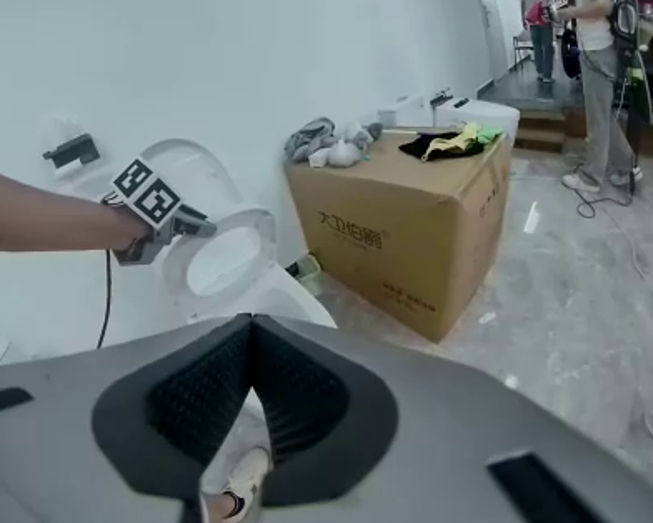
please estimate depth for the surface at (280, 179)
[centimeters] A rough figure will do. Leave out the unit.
119
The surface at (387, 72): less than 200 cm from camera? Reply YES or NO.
YES
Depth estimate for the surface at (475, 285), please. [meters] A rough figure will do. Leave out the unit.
1.07
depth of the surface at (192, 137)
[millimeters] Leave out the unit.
821
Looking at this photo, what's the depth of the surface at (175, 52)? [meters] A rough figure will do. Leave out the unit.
0.62
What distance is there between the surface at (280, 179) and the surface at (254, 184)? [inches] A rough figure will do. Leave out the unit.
6
